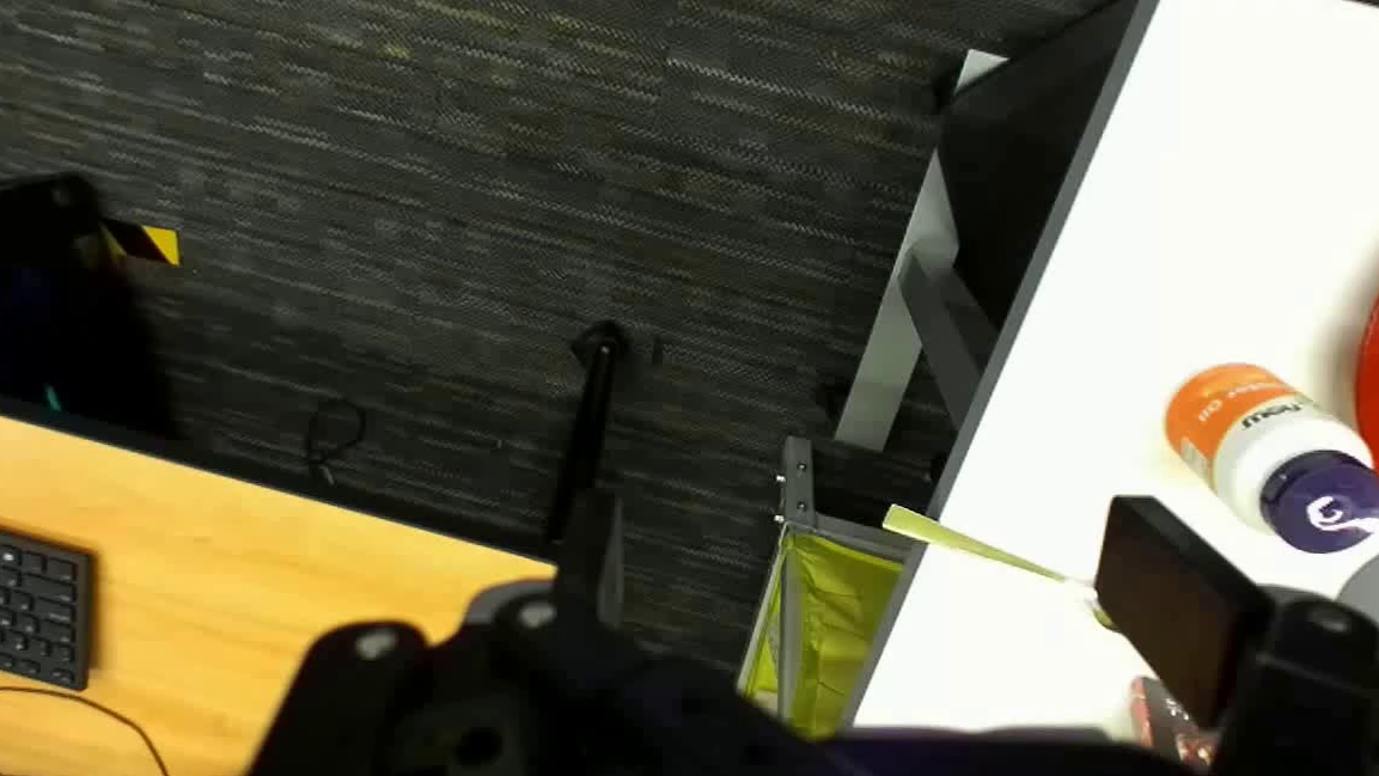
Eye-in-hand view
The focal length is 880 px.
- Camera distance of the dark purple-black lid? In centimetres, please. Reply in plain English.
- About 40.9 cm from the camera.
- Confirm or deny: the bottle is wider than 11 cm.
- Nope.
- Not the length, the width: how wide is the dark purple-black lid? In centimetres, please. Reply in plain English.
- 5.0 cm wide.
